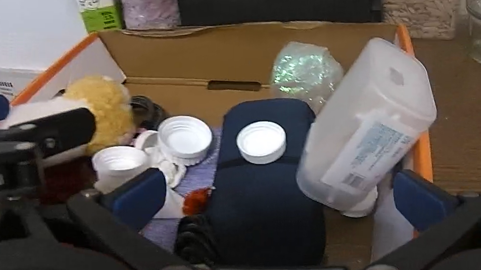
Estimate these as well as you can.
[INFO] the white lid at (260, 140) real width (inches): 1.2
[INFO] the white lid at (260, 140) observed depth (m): 0.218
